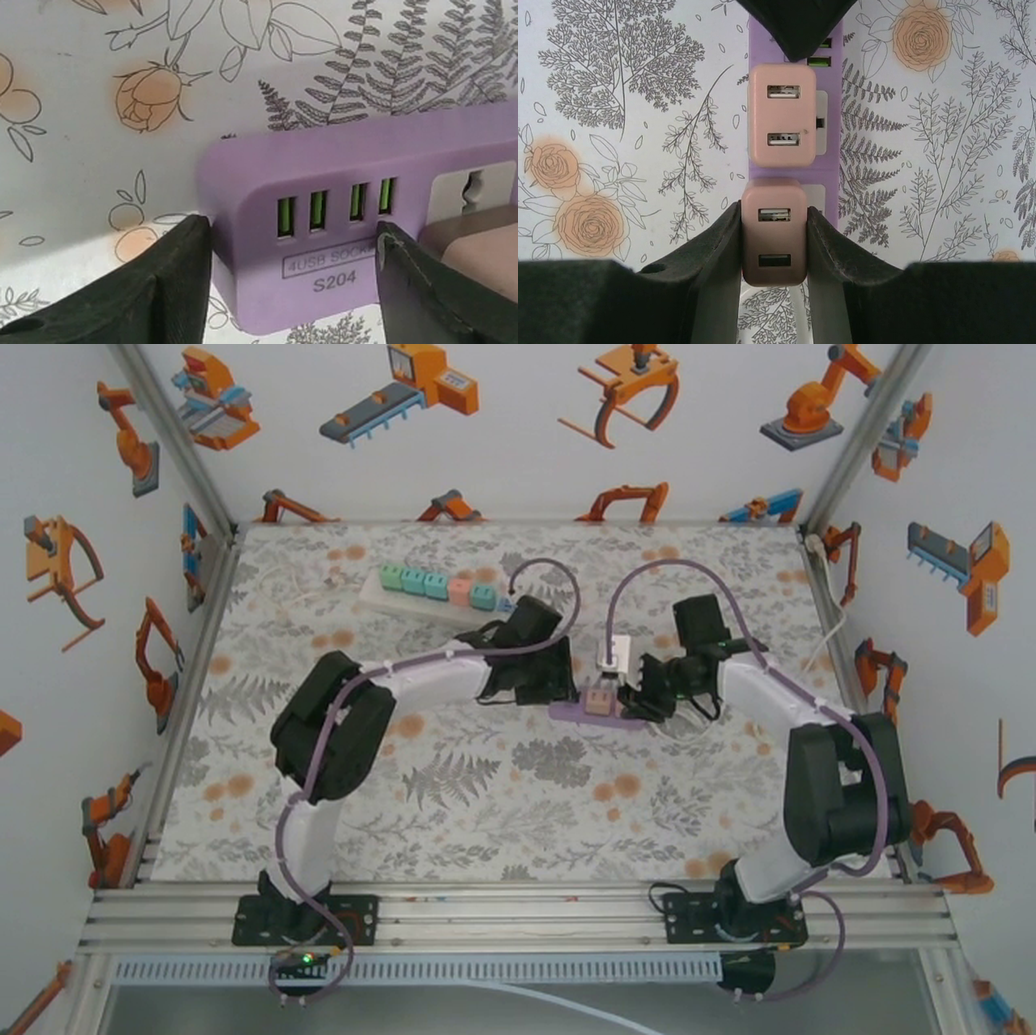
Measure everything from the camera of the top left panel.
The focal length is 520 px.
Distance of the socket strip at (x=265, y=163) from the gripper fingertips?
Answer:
About 2.2 centimetres
